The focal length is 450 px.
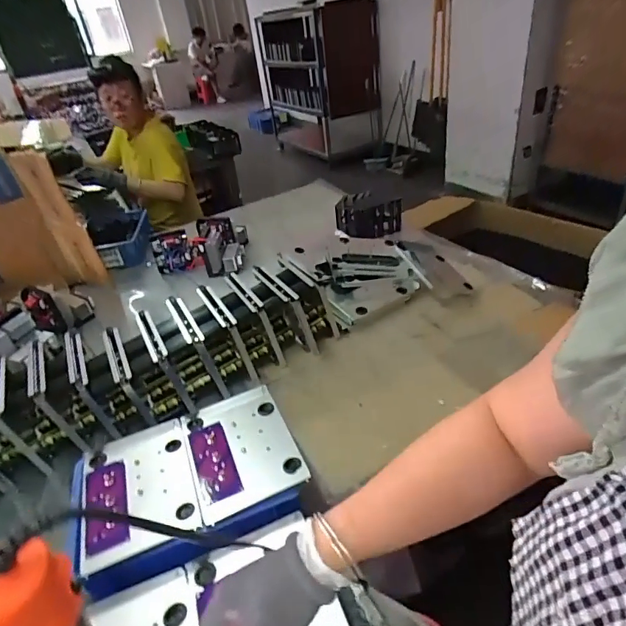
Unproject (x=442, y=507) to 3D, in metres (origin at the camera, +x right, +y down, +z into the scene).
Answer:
(0.111, 0.168, 0.384)

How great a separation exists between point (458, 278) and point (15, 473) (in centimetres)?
99.1

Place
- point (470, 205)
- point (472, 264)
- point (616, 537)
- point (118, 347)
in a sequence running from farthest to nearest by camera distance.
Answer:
1. point (470, 205)
2. point (472, 264)
3. point (118, 347)
4. point (616, 537)

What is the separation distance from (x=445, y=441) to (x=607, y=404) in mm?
177

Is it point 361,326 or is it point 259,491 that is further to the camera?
point 361,326

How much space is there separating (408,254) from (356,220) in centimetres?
32.0

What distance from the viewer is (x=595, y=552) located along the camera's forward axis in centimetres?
22.3

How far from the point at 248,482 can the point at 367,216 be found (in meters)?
0.953

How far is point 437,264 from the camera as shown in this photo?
1.124m

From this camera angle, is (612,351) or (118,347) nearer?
(612,351)

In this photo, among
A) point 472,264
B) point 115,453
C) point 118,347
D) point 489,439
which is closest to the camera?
point 489,439

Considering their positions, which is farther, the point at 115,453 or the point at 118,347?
the point at 118,347

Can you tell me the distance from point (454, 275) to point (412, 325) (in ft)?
0.639

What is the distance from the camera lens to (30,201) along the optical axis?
3.751 ft

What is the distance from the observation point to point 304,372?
3.061ft

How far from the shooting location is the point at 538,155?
8.168 ft

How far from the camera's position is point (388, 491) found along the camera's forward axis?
15.06 inches

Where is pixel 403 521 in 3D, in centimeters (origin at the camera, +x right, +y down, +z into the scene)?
(7.7, 17.7, 37.8)

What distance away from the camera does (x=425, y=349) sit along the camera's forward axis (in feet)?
3.138

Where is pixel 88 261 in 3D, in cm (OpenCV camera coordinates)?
(-63.2, -14.4, 125.1)

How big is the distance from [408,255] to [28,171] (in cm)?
94.0

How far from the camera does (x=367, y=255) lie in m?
1.101

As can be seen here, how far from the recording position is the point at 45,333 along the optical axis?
3.403 feet
